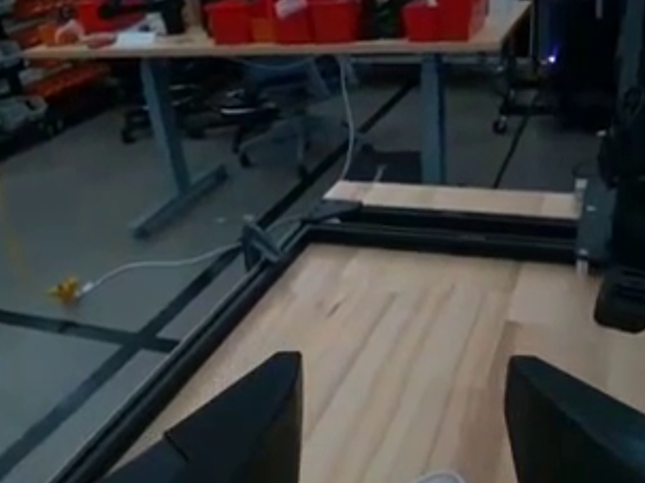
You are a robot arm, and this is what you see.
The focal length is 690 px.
Is the spot at (124, 386) nearer to the camera than the spot at (333, 162), or the other way round?
the spot at (124, 386)

Please compare the spot at (299, 324) and the spot at (107, 435) and say which is nearer to the camera.
the spot at (107, 435)

Which is further into the scene, the spot at (411, 152) or the spot at (79, 275)?
the spot at (411, 152)

